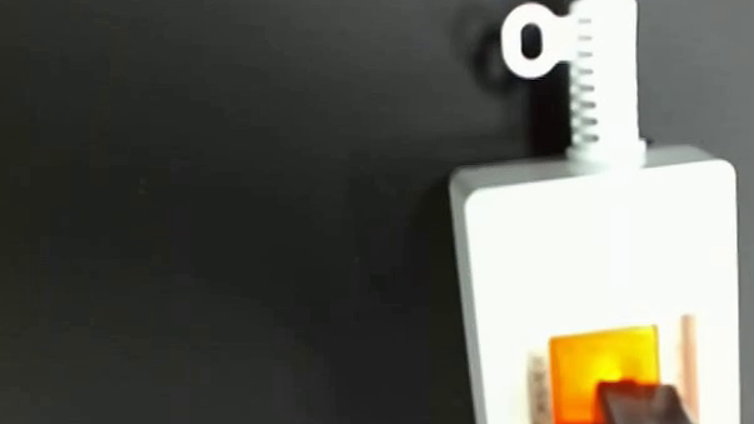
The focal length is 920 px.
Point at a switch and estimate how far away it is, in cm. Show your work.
Position in the image: (587, 364)
Opposite edges: (551, 386), (659, 374)
Apparent size = √((659 - 551)² + (386 - 374)²) = 109 px
Real size ≈ 2.0 cm
Distance = focal length × real size / apparent size = 920 × 2.0 / 109 = 16.9 cm
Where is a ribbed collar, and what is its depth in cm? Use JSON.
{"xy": [614, 75], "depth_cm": 16.7}
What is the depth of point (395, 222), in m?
0.19
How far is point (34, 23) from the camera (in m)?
0.18
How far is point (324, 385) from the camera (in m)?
0.20
